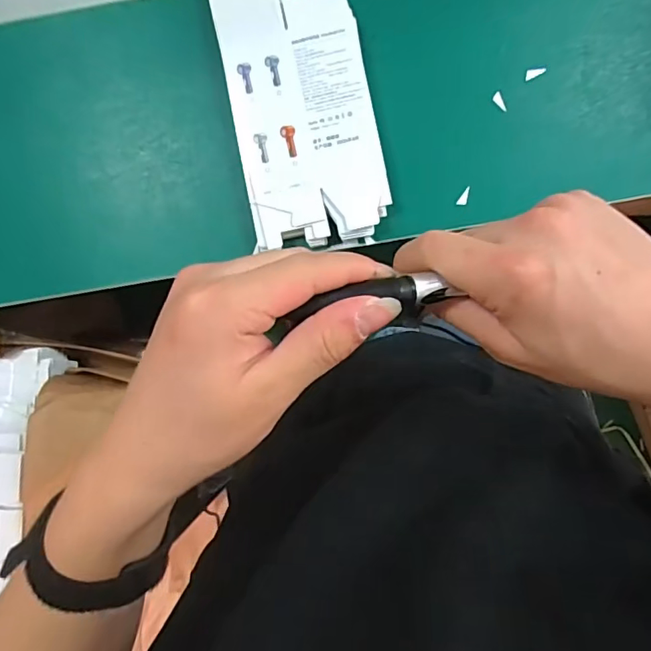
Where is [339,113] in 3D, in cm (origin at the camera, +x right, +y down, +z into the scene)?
(1.4, -21.7, 51.8)

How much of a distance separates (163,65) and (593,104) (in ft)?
1.529

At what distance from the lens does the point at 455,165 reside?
21.71 inches

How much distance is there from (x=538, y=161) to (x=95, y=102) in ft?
1.632

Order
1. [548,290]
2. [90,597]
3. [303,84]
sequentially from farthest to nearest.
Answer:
1. [303,84]
2. [90,597]
3. [548,290]

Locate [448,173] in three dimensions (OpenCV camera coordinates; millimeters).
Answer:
(133, -165, 551)

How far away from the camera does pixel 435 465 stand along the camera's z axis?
29.5cm

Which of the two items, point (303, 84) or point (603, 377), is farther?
point (303, 84)

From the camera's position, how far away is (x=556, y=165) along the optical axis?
0.558m

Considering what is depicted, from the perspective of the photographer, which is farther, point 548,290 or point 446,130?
point 446,130

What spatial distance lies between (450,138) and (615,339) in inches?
15.75

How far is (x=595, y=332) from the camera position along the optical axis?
20.6 centimetres

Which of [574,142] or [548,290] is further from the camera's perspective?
[574,142]

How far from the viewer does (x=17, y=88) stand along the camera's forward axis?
0.579 meters

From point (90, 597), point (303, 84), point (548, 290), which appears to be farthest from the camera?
point (303, 84)

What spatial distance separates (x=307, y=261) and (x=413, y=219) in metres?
0.373

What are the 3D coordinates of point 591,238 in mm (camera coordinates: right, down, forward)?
(108, -35, 208)

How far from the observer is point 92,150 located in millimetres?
574

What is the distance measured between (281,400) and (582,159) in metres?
0.500

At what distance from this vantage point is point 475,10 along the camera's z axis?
0.530 m

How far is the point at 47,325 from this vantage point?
28.56 inches

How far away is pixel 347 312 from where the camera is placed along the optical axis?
0.209 m

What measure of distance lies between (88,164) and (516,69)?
484mm
